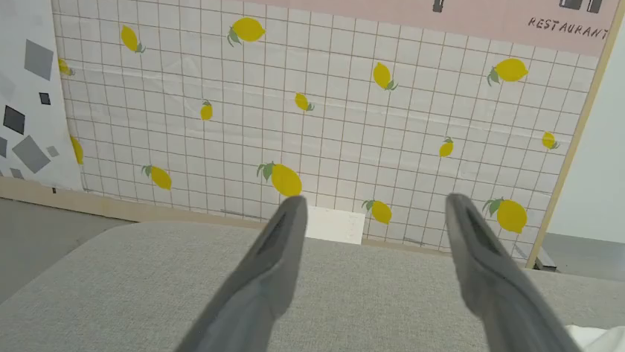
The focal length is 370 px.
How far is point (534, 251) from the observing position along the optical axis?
2.958ft

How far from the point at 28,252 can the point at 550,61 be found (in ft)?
4.342

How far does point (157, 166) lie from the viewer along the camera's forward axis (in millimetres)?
1028

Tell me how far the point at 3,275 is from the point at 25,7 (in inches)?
24.73

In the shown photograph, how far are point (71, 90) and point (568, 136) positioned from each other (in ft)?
4.013

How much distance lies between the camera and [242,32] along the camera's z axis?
84.9 centimetres

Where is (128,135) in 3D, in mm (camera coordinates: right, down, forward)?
(-474, -105, 1009)

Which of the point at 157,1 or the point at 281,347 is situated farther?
the point at 157,1

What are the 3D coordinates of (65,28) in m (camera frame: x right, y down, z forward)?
(-0.580, -0.349, 0.925)

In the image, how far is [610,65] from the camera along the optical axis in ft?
2.805

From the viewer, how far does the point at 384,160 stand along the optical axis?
0.896 metres

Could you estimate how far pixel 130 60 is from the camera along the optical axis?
3.040 feet

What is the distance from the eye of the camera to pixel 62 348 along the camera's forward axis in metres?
0.294

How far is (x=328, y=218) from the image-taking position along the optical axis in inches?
36.67

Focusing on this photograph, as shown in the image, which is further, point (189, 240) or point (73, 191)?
point (73, 191)

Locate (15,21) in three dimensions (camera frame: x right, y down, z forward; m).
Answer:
(-0.707, -0.369, 0.940)

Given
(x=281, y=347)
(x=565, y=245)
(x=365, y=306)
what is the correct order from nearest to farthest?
(x=281, y=347) < (x=365, y=306) < (x=565, y=245)

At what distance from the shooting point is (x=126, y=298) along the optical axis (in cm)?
34.9

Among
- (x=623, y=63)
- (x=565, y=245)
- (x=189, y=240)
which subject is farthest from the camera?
(x=565, y=245)

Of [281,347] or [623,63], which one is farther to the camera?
[623,63]

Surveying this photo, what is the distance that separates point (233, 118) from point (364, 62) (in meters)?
0.349

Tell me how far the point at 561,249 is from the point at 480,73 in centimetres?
69.9

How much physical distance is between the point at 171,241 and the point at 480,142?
2.286 ft
